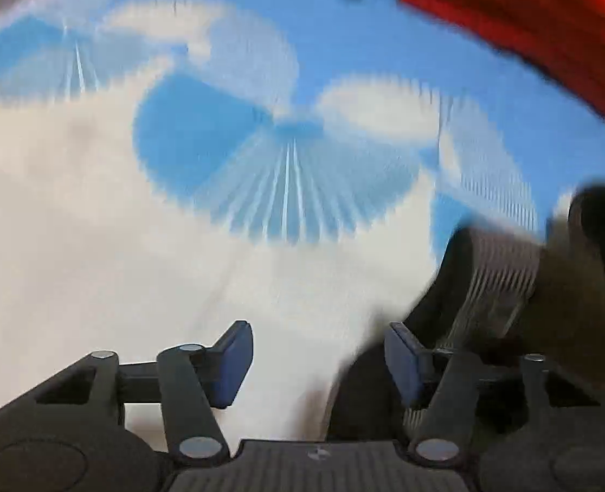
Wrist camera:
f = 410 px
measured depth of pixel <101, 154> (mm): 304
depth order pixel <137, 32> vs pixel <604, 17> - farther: pixel <604, 17>
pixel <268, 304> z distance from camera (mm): 274
